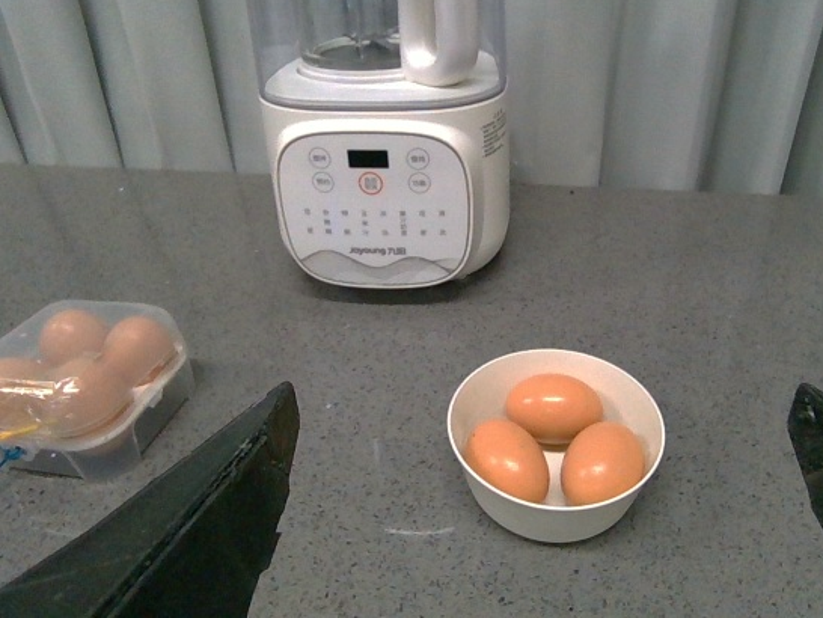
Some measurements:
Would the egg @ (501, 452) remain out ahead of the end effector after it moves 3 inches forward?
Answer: yes
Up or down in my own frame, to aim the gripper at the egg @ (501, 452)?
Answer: down
